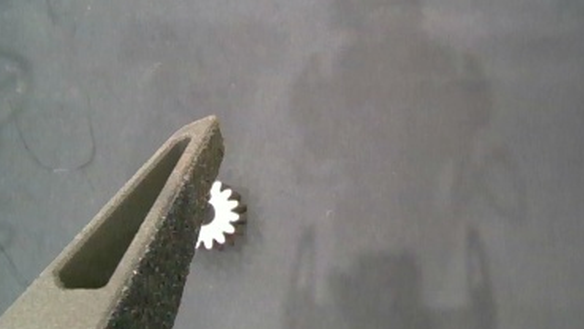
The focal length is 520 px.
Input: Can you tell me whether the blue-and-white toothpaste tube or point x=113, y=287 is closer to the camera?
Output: not found
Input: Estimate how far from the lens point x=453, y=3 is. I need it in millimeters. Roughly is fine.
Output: approximately 347 millimetres
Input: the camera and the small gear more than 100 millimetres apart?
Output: yes
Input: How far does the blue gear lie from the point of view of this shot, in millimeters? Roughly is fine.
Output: not in frame
